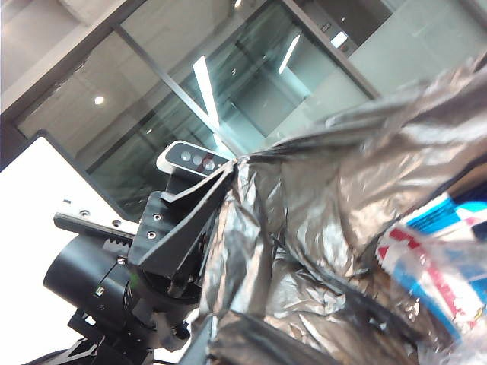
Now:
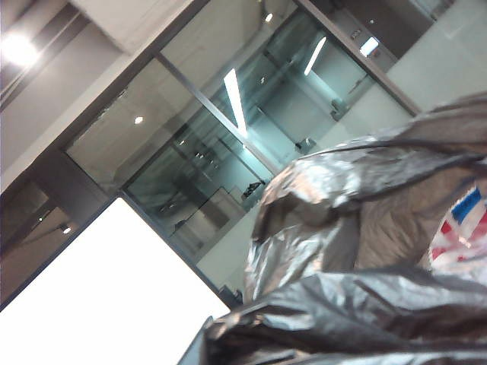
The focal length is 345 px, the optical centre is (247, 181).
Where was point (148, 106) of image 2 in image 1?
[108, 86]
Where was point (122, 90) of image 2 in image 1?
[78, 64]
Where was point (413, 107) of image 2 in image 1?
[375, 94]
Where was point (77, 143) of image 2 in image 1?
[29, 119]
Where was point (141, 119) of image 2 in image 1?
[101, 99]
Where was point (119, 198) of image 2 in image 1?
[41, 138]
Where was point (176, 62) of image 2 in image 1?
[138, 38]
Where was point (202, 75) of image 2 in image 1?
[166, 55]
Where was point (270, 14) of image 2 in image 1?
[239, 0]
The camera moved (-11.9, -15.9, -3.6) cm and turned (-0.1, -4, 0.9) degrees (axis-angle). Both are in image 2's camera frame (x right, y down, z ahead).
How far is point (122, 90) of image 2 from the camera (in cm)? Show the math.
Same point in image 1: (78, 64)
Lens distortion: small
Without the rotation = (78, 64) rotated by (0.1, 4, -0.9) degrees = (105, 69)
Parallax in y = 69 - 90 = -21 px
Pixels from centre = 69 - 181 = -112 px
Depth = (focal length · move down - pixels from centre · move ahead) / parallax = (345 · (-15.9) - (-112) · (-3.6)) / (-21) = (-5485.5 - 403.2) / (-21) = -5888.7 / (-21) = 280.4 cm
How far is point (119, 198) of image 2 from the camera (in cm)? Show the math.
Same point in image 1: (41, 138)
Lens distortion: small
Without the rotation = (41, 138) rotated by (0.1, 4, -0.9) degrees = (72, 142)
Parallax in y = 142 - 198 = -56 px
Pixels from centre = 142 - 181 = -39 px
Depth = (focal length · move down - pixels from centre · move ahead) / parallax = (345 · (-15.9) - (-39) · (-3.6)) / (-56) = (-5485.5 - 140.4) / (-56) = -5625.9 / (-56) = 100.5 cm
